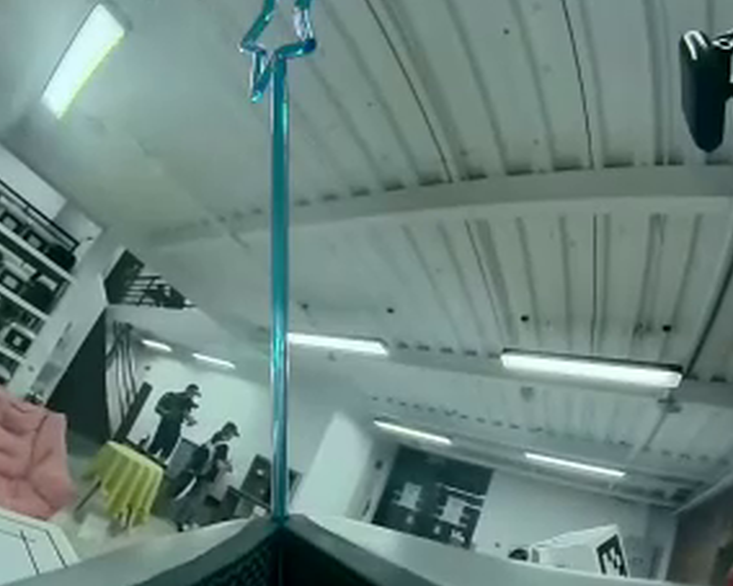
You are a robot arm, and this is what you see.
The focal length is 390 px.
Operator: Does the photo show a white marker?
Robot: No.
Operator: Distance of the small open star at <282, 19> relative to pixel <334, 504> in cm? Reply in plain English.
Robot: My estimate is 556 centimetres.
